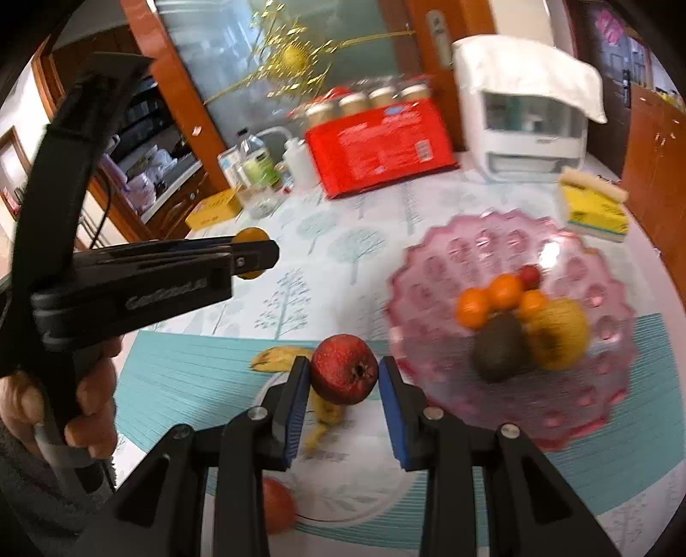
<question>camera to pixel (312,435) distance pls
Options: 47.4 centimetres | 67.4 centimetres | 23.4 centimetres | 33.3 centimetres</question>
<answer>23.4 centimetres</answer>
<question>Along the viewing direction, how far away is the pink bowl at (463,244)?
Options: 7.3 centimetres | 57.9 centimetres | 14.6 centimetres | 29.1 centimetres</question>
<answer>29.1 centimetres</answer>
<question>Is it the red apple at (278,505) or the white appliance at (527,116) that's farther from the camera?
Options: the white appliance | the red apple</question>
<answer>the white appliance</answer>
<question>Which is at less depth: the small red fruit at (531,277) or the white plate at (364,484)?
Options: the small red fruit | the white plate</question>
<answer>the white plate</answer>
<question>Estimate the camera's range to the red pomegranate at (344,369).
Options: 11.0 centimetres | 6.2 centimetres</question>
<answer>11.0 centimetres</answer>
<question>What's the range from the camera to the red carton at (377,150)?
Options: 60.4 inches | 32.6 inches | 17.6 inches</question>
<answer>17.6 inches</answer>
